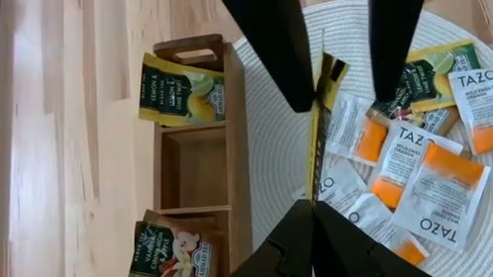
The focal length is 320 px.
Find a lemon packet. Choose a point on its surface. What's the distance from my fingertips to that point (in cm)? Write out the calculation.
Where the fingertips would meet: pixel (317, 217), depth ≈ 11.0 cm
Lemon packet: pixel (180, 88), depth ≈ 31.0 cm
Forward = object depth − fingertip depth = 31.0 − 11.0 = 20.0 cm
Right of the fingertips ≈ -11.4 cm
Down from the fingertips ≈ -9.0 cm
Distance = √(forward² + right² + down²) = √(20.0² + (-11.4)² + (-9.0)²) = 24.7 cm
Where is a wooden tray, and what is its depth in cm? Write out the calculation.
Pixel: (202, 177)
Opposite edges: (155, 159), (247, 154)
Size in the image = √((247 − 155)² + (159 − 154)²) = 92 px
Real size ≈ 8.6 cm
Depth = focal length × real size ÷ size in the image = 320 × 8.6 ÷ 92 = 29.9 cm
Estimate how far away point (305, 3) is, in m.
0.368
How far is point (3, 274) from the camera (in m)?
0.352
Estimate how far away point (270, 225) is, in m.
0.318
